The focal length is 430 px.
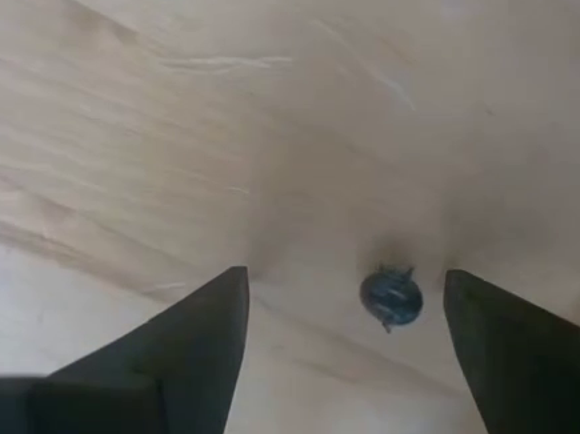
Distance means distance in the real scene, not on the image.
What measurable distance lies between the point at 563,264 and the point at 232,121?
82mm

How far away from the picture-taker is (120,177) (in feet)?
0.344

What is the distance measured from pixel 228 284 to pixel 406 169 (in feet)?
0.148

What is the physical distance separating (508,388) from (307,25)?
0.264ft

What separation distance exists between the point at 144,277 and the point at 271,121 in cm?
5.3

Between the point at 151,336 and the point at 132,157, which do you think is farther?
the point at 132,157

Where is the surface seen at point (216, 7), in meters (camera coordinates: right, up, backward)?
(-0.015, 0.043, -0.089)

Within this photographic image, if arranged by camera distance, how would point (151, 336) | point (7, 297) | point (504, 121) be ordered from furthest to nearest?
point (7, 297)
point (504, 121)
point (151, 336)

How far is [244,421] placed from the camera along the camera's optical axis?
12.5cm

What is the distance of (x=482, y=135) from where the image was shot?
0.292 feet

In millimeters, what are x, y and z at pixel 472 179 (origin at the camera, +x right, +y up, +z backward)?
(40, 8, -92)

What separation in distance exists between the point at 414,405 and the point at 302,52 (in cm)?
9.4

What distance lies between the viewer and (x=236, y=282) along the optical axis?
8.8cm

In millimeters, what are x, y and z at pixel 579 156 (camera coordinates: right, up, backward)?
(61, 13, -87)

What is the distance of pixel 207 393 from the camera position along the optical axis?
75 millimetres

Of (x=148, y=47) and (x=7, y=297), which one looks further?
(x=7, y=297)

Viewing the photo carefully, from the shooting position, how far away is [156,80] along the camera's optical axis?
0.314 feet

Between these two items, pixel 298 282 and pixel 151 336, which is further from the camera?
pixel 298 282

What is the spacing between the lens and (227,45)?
0.091 m

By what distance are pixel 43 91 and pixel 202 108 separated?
37 mm

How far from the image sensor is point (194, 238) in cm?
10.8

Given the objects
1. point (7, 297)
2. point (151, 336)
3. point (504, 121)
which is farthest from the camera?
point (7, 297)

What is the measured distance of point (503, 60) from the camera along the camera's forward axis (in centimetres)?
8.4
